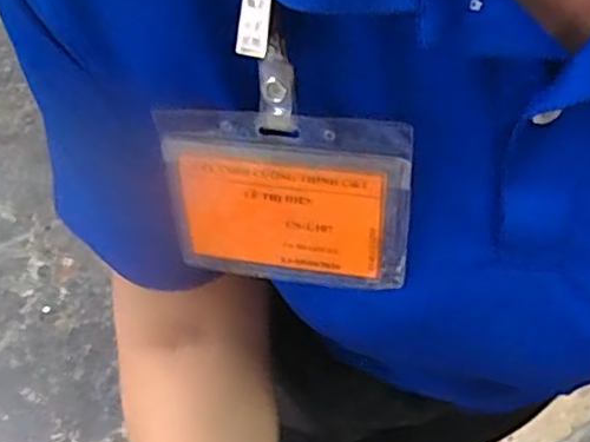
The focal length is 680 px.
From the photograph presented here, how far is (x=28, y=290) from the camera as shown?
1553mm

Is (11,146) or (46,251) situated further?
(11,146)

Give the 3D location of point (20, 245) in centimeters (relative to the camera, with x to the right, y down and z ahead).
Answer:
(-65.2, 5.9, 161.0)

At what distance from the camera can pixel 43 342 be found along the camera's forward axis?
59.32 inches

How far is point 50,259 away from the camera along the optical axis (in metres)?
1.602

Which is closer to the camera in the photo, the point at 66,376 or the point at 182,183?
the point at 182,183

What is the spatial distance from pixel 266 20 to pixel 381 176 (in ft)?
0.241

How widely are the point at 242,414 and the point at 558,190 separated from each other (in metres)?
0.245

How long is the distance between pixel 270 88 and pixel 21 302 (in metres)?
1.446

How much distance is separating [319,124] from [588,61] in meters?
0.093

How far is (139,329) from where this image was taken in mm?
402

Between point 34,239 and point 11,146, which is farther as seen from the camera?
point 11,146

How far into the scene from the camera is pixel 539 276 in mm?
281

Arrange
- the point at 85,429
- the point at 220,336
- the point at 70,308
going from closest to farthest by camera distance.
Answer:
the point at 220,336
the point at 85,429
the point at 70,308

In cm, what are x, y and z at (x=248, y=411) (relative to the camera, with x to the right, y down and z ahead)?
(-2.9, 11.7, 41.8)

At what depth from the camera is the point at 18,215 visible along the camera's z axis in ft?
5.426

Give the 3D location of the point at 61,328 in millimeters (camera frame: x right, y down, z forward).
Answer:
(-528, 243, 1535)

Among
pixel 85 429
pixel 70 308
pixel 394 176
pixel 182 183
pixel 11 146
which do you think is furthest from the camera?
pixel 11 146

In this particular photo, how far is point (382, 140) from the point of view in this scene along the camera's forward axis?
9.83 inches

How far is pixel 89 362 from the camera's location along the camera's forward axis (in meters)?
1.500

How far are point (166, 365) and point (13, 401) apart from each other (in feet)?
3.855

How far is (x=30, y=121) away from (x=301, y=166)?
1790 mm

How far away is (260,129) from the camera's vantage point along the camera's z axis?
258 millimetres
